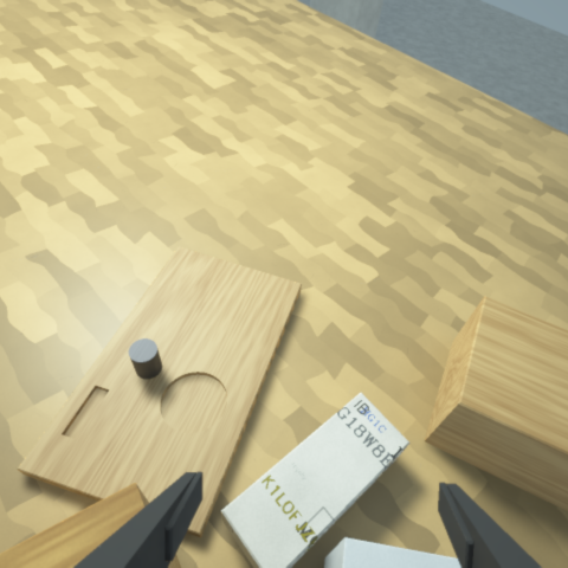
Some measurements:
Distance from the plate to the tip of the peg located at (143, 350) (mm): 19 mm
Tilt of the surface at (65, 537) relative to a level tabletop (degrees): 0 degrees
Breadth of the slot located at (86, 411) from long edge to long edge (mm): 8 mm
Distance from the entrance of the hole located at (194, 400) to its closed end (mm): 3 mm
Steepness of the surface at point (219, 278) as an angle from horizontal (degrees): 0 degrees
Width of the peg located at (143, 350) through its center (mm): 14 mm
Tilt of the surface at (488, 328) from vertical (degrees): 90 degrees
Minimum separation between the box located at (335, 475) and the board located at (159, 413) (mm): 7 mm
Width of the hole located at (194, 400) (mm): 35 mm
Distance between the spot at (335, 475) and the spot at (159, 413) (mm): 95 mm
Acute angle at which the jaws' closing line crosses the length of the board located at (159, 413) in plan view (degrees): 77 degrees
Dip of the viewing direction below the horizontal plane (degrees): 50 degrees
